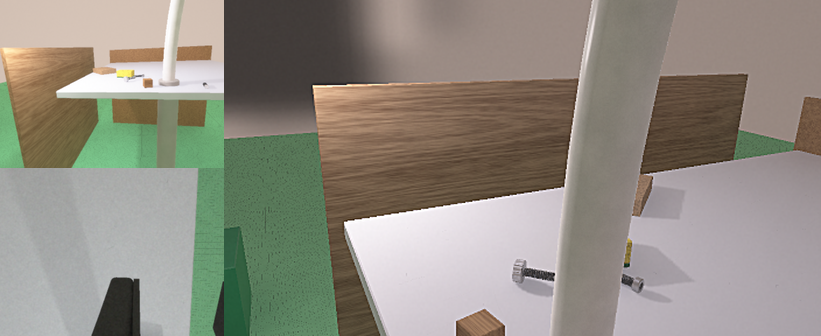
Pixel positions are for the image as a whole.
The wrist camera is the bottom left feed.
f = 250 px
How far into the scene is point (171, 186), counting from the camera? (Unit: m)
Around 0.371 meters

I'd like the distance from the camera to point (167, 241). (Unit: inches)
Around 15.3 inches

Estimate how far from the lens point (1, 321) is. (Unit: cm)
Around 41.3 centimeters

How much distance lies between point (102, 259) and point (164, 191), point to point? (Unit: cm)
Around 14.5 centimeters

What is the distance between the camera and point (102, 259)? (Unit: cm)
Around 39.4 centimeters

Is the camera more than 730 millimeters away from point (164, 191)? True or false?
False

